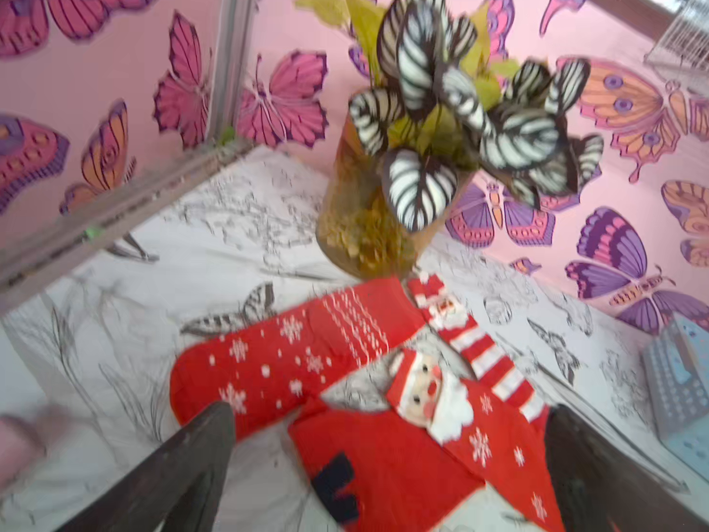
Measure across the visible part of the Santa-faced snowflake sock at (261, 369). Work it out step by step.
Actual size ≈ 23.1 cm
Edge pixels: (175, 413), (407, 297)
Size in the image = sqrt((407 - 175)^2 + (413 - 297)^2) = 259 px
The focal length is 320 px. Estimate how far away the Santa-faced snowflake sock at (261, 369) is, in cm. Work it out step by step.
Distance = focal length * actual size / size in the image = 320 * 23.1 / 259 = 28.5 cm
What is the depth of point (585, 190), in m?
0.537
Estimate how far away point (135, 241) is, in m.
0.308
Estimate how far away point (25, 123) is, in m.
0.271
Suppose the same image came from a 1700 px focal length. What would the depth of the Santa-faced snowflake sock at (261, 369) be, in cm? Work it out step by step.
Distance = focal length * actual size / size in the image = 1700 * 23.1 / 259 = 151.6 cm
